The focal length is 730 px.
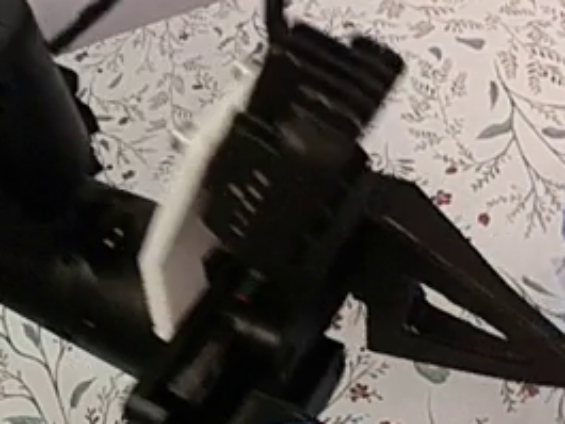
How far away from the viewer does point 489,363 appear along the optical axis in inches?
8.29

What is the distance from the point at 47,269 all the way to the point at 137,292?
0.034 meters

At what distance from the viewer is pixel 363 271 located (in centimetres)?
21.7

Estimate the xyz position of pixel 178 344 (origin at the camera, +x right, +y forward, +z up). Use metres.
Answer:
(-0.027, 0.184, -0.034)

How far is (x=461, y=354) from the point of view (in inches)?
8.51

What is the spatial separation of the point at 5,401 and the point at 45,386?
33 millimetres

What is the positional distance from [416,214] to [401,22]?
0.561 m

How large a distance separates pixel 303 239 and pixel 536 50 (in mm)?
556

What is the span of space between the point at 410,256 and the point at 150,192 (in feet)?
1.457

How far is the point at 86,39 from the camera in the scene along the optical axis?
34.04 inches

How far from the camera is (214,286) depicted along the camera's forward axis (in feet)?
0.628

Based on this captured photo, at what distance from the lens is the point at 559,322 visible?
46.2cm

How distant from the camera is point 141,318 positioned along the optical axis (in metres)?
0.202

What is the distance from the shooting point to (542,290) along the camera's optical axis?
482 millimetres

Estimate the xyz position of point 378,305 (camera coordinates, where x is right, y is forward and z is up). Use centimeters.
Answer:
(3.0, 22.5, -2.9)

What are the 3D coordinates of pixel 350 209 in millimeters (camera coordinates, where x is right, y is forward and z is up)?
(19, 198, 1)

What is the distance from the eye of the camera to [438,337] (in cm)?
22.1
